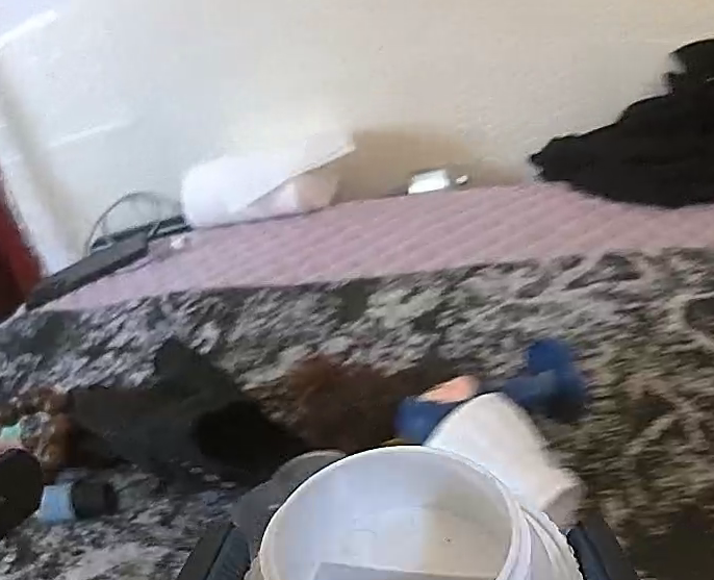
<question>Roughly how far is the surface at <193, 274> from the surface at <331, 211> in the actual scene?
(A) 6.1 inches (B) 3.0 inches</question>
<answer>A</answer>
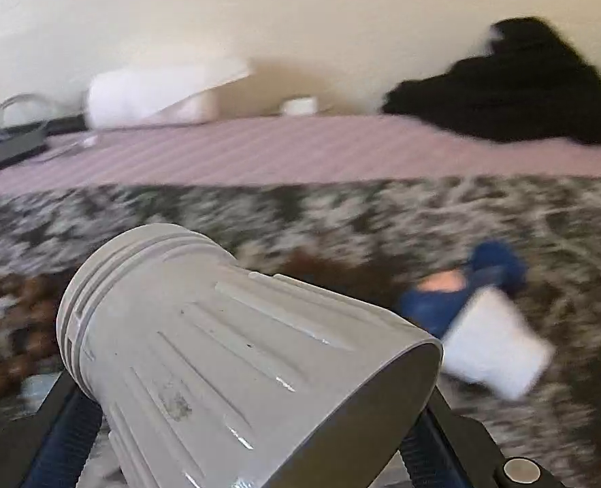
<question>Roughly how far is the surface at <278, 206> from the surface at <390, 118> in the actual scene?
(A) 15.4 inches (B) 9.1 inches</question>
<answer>B</answer>
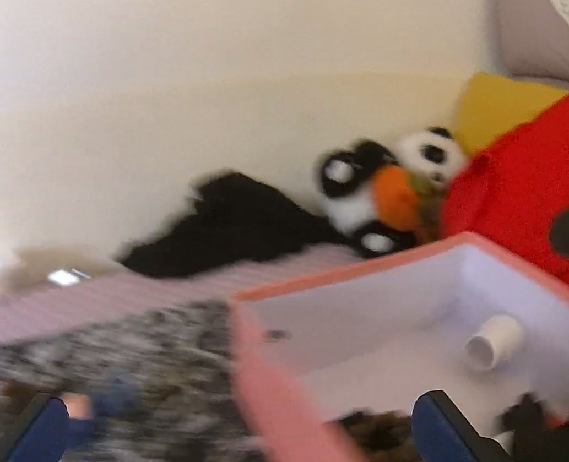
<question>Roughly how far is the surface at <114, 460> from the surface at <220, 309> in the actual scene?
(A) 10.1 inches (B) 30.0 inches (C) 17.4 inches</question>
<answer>A</answer>
